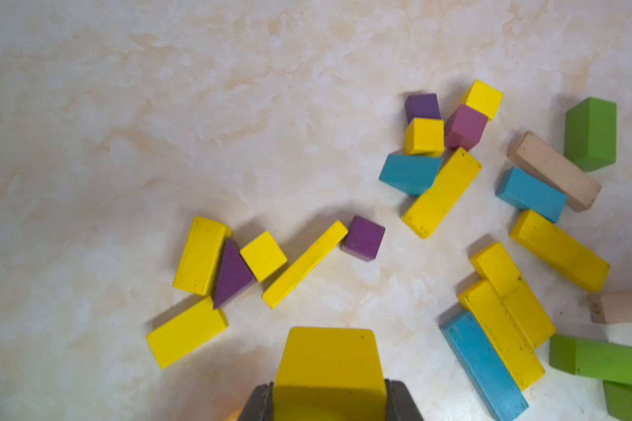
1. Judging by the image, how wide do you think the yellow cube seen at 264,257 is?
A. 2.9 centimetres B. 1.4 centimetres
A
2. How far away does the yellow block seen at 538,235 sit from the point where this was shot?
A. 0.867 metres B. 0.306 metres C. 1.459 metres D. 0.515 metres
B
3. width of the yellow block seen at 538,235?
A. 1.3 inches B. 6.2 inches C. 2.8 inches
A
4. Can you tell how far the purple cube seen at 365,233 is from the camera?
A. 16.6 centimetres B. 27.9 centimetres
B
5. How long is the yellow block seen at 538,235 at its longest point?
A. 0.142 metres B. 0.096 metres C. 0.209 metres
B
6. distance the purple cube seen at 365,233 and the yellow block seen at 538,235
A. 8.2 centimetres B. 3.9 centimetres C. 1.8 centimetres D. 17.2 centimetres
D
